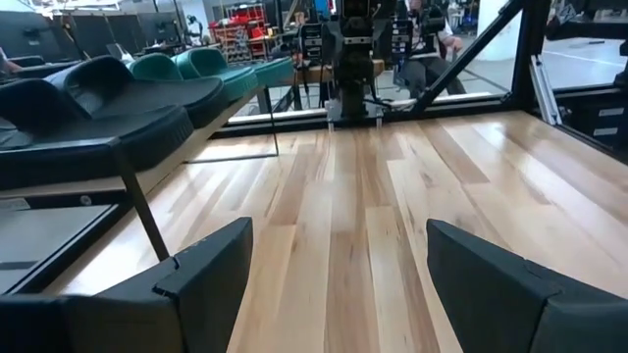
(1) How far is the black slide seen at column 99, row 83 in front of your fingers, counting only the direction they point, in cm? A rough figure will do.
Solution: 26
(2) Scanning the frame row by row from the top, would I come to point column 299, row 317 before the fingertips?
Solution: no
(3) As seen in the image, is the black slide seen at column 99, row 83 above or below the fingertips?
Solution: above
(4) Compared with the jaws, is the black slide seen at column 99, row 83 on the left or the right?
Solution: left
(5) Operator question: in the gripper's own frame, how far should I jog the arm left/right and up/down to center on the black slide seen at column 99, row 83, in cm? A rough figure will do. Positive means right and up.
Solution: [-24, 4]
